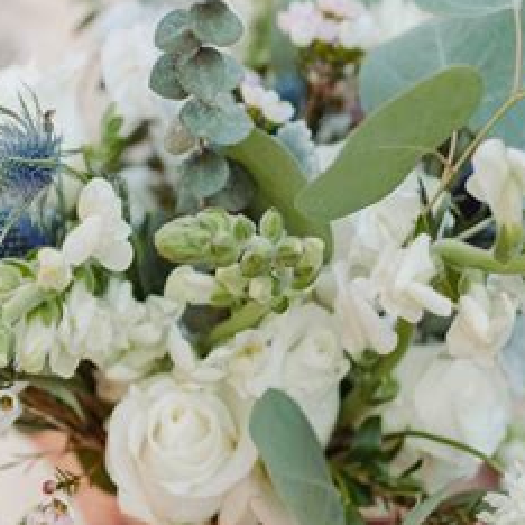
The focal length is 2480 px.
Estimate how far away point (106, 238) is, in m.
0.94
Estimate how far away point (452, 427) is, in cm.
102.2
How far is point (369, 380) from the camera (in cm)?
102.6
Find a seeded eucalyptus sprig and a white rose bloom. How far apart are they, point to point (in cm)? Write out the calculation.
Seeded eucalyptus sprig: pixel (205, 52), depth ≈ 92.4 cm
White rose bloom: pixel (178, 452), depth ≈ 100.2 cm
Difference across the image ≈ 15.3 cm
Depth difference = 100.2 − 92.4 = 7.8 cm
Straight-line distance = √(difference across the image² + depth difference²) = √(15.3² + 7.8²) = 17.2 cm
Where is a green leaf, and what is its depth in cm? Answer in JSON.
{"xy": [490, 68], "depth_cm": 100.0}
